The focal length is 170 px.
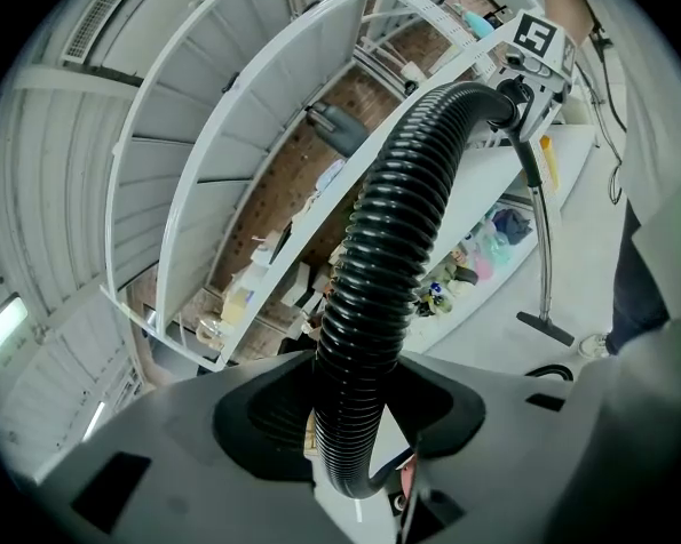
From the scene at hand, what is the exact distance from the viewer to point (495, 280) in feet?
2.284

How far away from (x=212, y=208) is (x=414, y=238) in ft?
3.164

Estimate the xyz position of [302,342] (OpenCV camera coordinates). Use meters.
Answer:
(-0.239, 0.443, 1.042)

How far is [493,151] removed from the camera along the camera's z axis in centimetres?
52.8

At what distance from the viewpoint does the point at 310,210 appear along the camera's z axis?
0.499 metres

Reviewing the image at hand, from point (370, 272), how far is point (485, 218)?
84.2 cm

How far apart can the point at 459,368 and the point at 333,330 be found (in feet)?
0.217

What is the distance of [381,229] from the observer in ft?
0.256

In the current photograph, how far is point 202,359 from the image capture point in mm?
875

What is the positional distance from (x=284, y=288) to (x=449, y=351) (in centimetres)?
110.2

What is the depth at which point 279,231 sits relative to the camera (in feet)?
3.869

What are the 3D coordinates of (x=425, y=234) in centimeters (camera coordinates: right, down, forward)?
(4.0, -1.8, 7.6)

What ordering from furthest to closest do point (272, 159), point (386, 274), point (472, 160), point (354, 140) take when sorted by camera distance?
point (272, 159) > point (472, 160) > point (354, 140) > point (386, 274)

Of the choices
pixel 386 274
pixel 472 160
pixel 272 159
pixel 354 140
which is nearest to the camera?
pixel 386 274

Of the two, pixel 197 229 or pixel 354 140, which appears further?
pixel 197 229

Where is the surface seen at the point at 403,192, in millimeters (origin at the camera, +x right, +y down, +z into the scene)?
(30, -38, 75)

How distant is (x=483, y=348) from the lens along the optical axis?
0.709 meters

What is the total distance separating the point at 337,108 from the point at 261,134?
43.7cm

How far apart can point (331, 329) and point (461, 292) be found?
3.182ft

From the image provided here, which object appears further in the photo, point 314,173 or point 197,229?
point 314,173

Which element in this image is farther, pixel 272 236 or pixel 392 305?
pixel 272 236

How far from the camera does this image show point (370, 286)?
7.7 centimetres

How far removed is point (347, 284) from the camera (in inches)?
3.18
